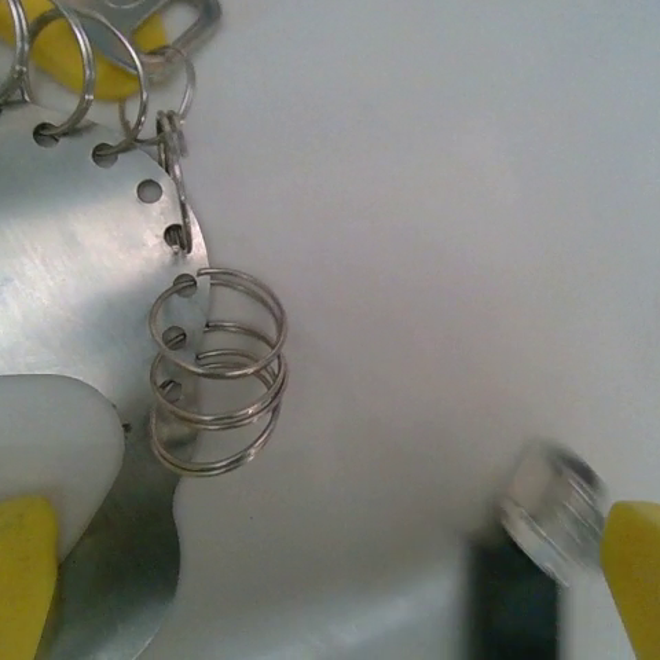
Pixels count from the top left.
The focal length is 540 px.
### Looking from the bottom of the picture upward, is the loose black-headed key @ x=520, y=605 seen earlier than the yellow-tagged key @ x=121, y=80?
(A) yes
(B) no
A

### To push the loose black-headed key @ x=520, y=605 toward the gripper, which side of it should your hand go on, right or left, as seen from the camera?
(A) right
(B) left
A

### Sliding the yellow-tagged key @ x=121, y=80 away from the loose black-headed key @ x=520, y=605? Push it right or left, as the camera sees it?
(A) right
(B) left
B

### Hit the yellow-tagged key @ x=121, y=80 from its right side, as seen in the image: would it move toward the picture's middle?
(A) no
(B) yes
A

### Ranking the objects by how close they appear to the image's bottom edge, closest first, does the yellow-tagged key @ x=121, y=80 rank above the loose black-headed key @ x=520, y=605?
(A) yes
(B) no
B

